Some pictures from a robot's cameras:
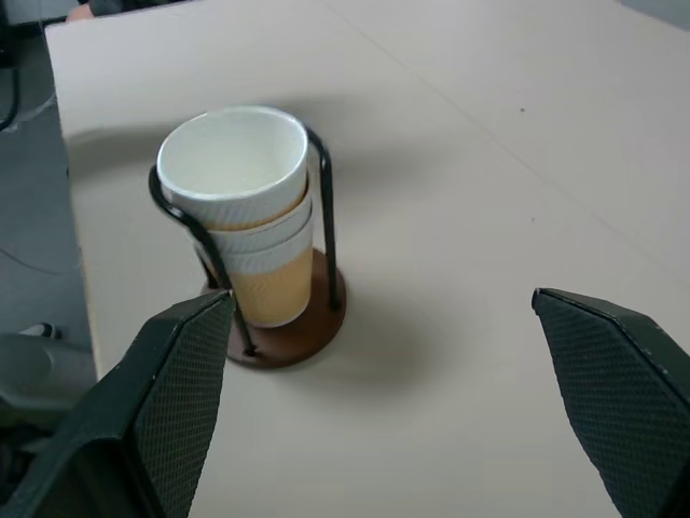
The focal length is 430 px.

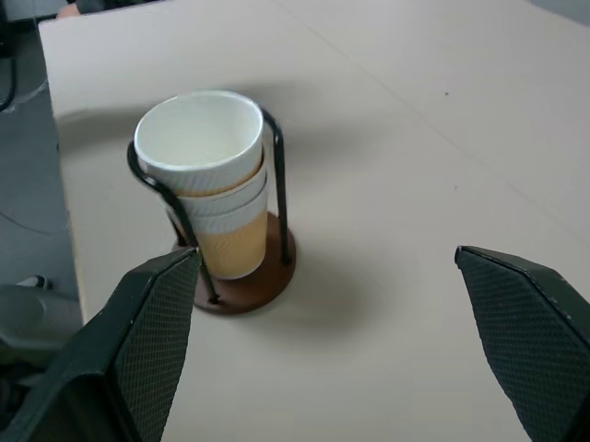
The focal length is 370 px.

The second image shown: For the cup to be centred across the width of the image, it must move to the right.
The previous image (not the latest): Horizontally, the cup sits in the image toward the left.
